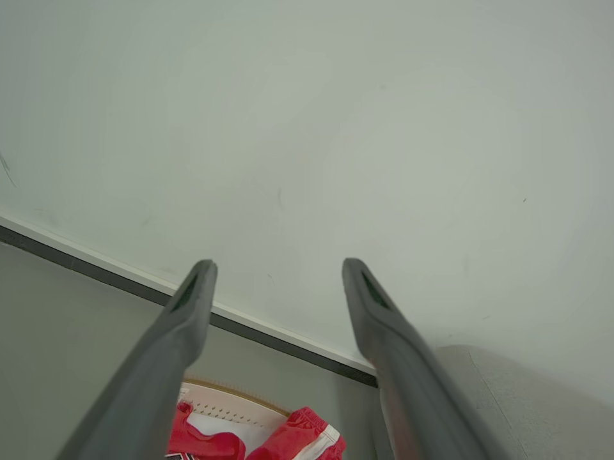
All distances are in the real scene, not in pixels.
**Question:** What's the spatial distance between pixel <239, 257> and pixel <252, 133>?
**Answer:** 0.257 metres

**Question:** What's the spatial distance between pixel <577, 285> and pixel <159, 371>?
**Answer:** 0.954 metres

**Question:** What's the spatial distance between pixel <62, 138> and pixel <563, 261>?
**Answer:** 1.029 metres

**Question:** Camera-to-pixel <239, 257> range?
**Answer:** 0.650 metres

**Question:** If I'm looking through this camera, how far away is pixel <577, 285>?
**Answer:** 0.756 metres

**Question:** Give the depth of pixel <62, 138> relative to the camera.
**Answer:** 0.497 metres

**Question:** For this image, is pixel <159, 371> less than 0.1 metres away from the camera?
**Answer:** yes

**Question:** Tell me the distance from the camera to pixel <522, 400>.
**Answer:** 0.548 metres

